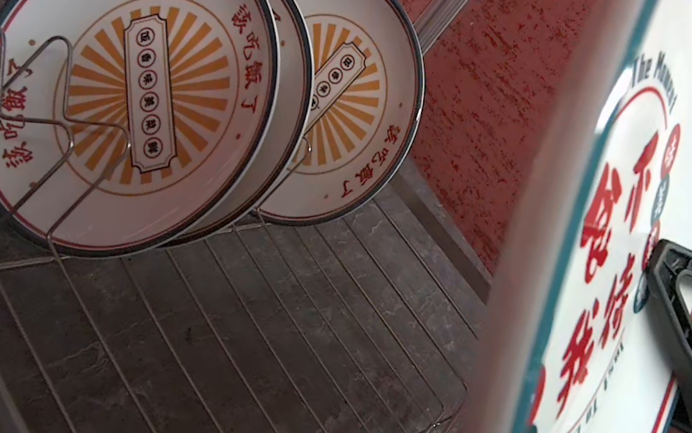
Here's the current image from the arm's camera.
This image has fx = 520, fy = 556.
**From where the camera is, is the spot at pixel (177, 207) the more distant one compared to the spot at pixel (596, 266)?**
Yes

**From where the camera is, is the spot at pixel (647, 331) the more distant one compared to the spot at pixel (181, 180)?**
No

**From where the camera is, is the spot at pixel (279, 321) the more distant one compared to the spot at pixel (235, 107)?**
Yes

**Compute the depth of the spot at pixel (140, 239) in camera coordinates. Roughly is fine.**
Approximately 0.31 m

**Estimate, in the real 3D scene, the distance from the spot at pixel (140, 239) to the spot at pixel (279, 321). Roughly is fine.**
Approximately 0.14 m

